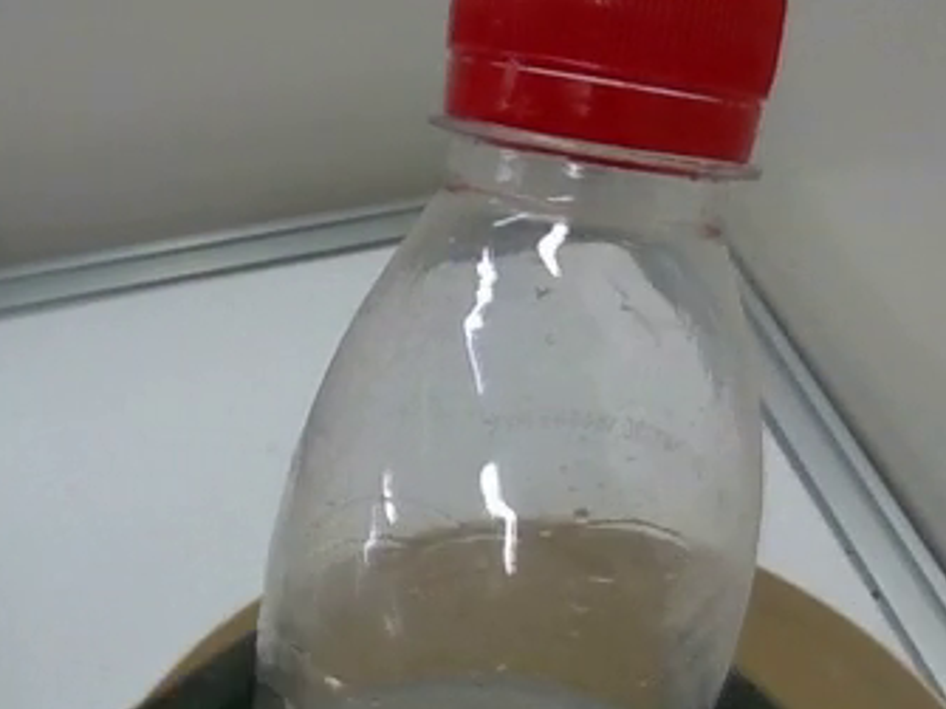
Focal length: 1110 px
1. Tell me the sideways distance I'd have to cover to line up with the bottle seen at x=515, y=557. I need it in inches.
0.2 in right.
2. Need depth of the bottle seen at x=515, y=557 from the camera.
(A) 1.3 in
(B) 0.7 in
(C) 4.5 in
(D) 2.4 in
(C)
